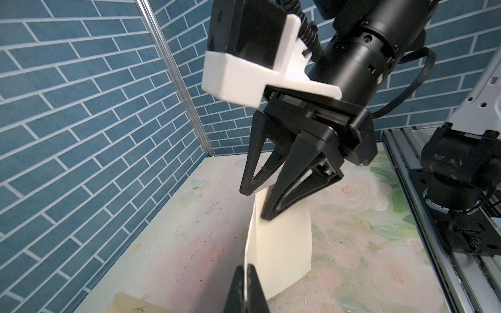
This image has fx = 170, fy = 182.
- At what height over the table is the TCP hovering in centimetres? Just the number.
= 26.6
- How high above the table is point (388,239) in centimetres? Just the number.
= 0.0
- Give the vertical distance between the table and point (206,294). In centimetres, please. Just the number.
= 0.0
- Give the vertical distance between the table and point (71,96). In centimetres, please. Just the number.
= 39.1
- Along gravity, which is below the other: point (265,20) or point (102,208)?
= point (102,208)
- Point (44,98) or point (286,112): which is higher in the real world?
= point (44,98)
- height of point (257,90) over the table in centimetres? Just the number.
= 33.5
